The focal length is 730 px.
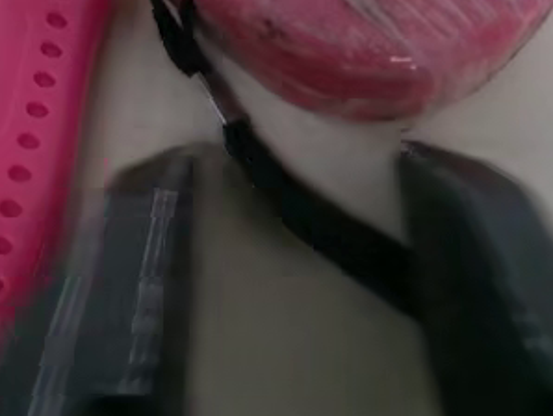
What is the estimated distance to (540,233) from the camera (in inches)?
2.96

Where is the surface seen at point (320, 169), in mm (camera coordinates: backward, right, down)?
(-101, 6, -5)

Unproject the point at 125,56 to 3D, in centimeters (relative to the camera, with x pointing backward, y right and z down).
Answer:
(-10.7, -2.3, -2.3)

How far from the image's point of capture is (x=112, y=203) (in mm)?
81

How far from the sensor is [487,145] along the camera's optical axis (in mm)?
104

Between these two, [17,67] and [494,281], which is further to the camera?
[17,67]

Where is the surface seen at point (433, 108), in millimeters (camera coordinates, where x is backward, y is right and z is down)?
(-99, 21, -13)

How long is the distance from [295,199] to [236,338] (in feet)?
0.064

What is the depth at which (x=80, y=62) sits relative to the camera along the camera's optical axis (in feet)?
0.315

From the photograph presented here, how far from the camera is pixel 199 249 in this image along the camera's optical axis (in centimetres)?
9.7

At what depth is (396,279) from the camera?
0.093 m

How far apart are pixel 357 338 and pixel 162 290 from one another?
34 mm

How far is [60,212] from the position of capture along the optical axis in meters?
0.091

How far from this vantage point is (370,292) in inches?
3.75

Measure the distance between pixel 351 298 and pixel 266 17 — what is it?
3.7cm

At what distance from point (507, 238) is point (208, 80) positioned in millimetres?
48

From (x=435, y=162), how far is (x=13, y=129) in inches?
2.08

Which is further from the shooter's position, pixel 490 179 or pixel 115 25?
pixel 115 25

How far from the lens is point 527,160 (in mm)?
103

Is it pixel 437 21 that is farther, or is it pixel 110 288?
pixel 437 21
